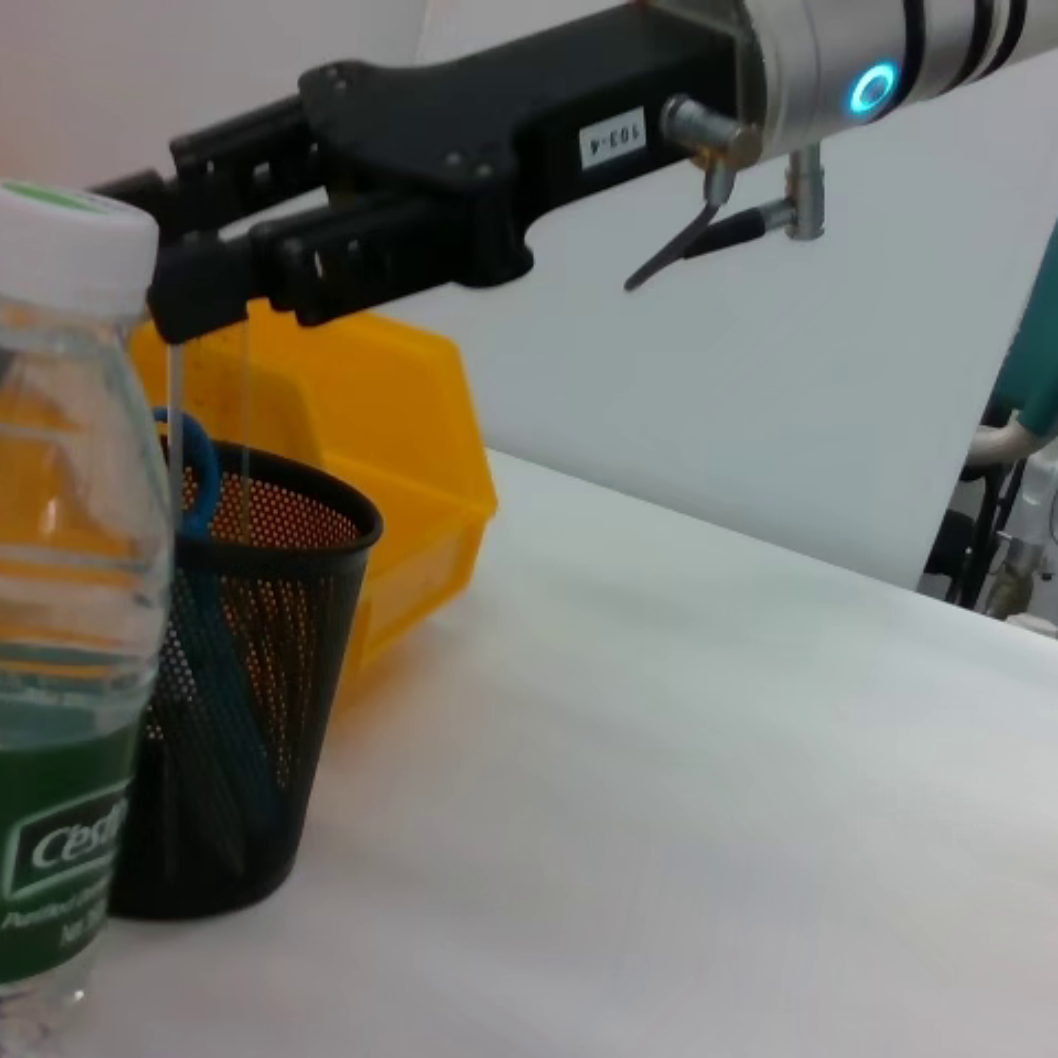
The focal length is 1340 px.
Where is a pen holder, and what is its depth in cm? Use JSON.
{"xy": [261, 605], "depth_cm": 31.8}
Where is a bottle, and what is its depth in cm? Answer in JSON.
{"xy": [16, 497], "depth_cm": 23.8}
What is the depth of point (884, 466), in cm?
82.8
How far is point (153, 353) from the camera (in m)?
0.418
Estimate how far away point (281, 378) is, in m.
0.407
